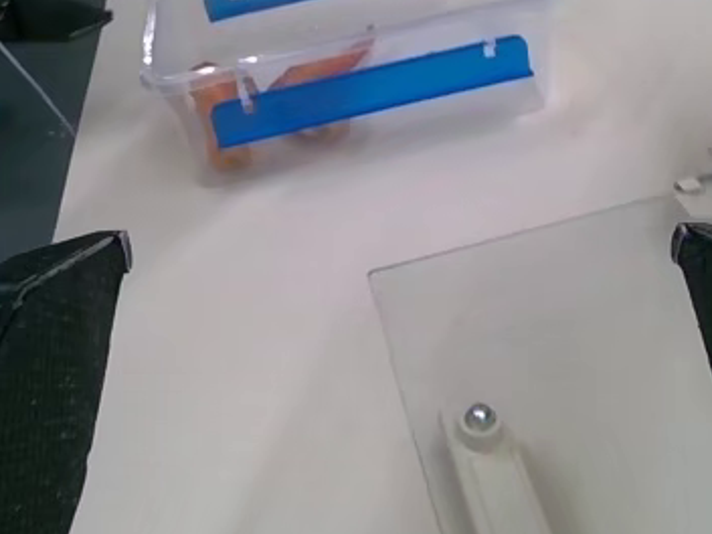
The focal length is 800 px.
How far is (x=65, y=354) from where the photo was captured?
0.268 feet

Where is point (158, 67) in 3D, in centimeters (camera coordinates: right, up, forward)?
(-9.6, 9.7, 38.2)

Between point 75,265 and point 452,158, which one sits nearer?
point 75,265

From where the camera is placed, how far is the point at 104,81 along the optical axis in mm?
512

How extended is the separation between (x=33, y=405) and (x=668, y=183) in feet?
1.04

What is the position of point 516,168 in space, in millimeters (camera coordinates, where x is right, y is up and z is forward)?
(75, 47, 373)

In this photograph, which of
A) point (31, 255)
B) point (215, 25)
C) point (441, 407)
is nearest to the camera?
point (31, 255)

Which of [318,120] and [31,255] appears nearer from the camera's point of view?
[31,255]

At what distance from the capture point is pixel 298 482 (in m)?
0.27

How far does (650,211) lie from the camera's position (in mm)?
330

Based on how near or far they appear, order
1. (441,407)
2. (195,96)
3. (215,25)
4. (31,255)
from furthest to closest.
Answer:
(215,25), (195,96), (441,407), (31,255)

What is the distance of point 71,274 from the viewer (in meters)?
0.09

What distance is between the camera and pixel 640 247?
0.32 metres

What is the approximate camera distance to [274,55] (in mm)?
353

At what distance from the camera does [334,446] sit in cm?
27.5

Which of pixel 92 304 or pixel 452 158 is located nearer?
pixel 92 304

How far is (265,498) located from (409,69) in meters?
0.20

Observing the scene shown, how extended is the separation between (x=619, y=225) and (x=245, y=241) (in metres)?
0.17

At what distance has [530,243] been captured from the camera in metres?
0.33

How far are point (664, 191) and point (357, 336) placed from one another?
5.79 inches

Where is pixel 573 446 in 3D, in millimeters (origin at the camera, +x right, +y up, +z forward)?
(67, -55, 254)

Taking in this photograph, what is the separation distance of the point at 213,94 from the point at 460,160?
121mm

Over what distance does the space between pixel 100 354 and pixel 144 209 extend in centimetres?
32.3
